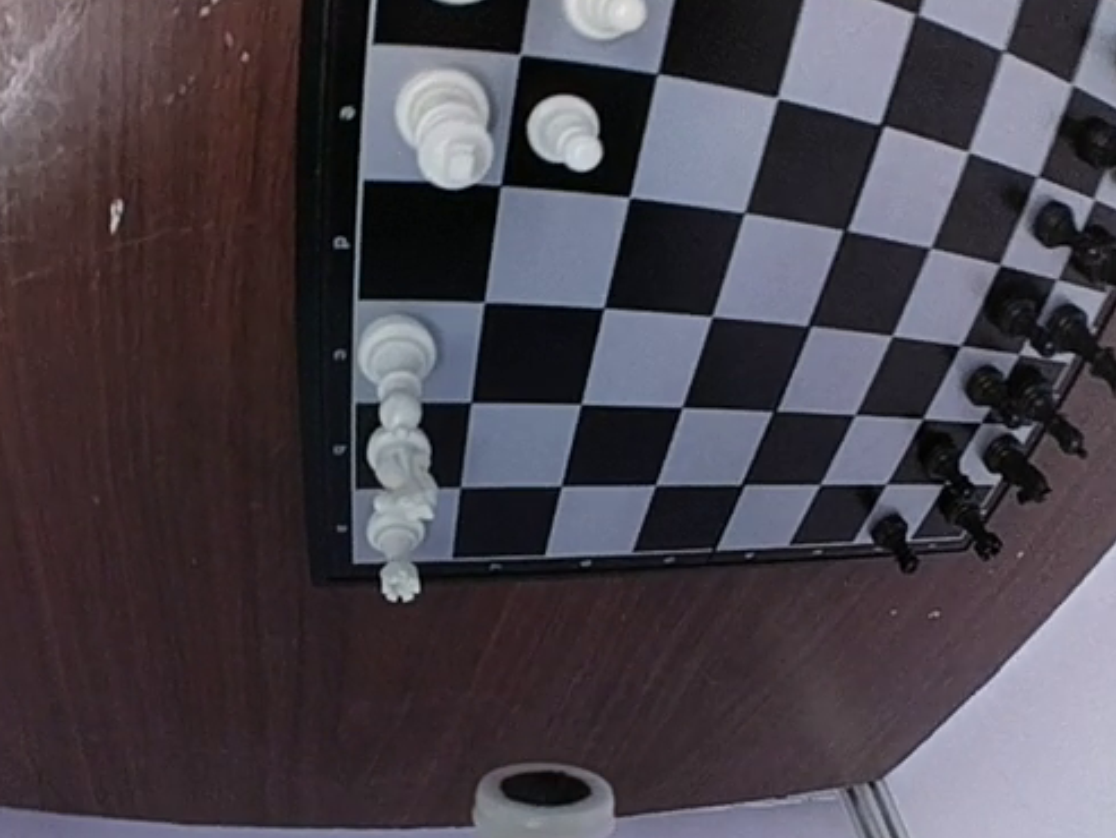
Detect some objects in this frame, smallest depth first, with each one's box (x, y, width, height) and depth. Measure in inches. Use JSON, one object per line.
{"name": "black chess piece", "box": [989, 294, 52, 53], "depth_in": 8.2}
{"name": "black chess piece", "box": [919, 433, 54, 61], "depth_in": 9.9}
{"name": "black chess piece", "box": [982, 435, 68, 70], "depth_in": 10.1}
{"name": "black chess piece", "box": [937, 487, 66, 75], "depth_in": 10.9}
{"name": "black chess piece", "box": [872, 514, 47, 61], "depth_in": 11.0}

